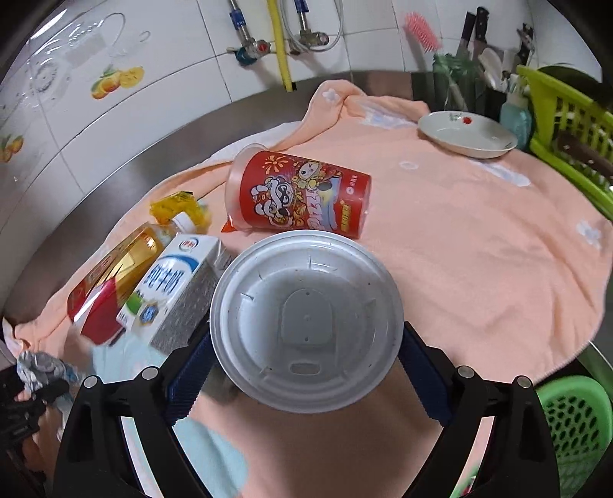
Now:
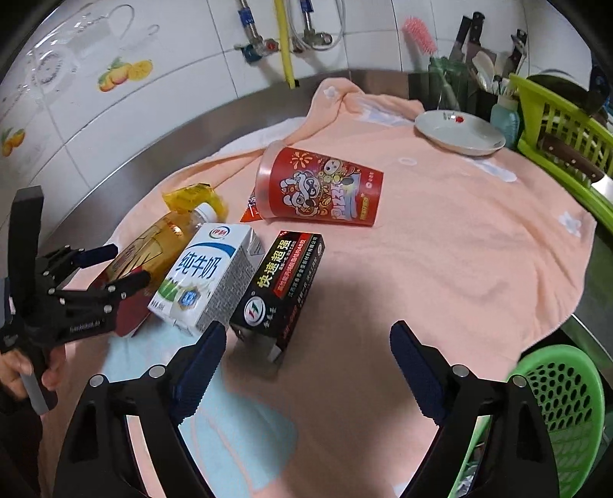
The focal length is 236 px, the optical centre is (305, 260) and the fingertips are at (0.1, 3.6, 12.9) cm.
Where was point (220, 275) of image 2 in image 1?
[179, 291]
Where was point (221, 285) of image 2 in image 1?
[180, 302]
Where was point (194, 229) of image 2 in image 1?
[168, 240]
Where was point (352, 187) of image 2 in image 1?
[330, 193]
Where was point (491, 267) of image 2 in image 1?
[499, 287]
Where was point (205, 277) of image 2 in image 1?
[166, 293]
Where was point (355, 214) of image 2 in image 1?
[335, 225]
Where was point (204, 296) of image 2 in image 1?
[162, 313]
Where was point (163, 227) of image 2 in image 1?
[137, 238]
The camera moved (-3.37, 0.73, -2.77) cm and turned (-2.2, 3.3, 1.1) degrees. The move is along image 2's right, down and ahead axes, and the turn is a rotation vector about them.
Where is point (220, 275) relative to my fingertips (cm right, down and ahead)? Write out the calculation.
Same point in image 1: (179, 291)
Lens distortion: too large to triangulate
Estimated depth ≈ 17.8 cm
Right of the camera ≈ -6.7 cm
Down from the camera ≈ 1.2 cm
From the fingertips = (right, down, depth) - fingertips = (-6.7, 1.2, 17.8) - (0.1, 3.6, 12.9) = (-6.8, -2.4, 4.9) cm
Between the fingers? no
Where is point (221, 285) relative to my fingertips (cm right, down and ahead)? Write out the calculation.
Same point in image 1: (180, 302)
Lens distortion: too large to triangulate
Estimated depth ≈ 17.8 cm
Right of the camera ≈ -6.6 cm
Down from the camera ≈ 1.9 cm
From the fingertips = (right, down, depth) - fingertips = (-6.6, 1.9, 17.8) - (0.1, 3.6, 12.9) = (-6.7, -1.7, 4.9) cm
Between the fingers? no
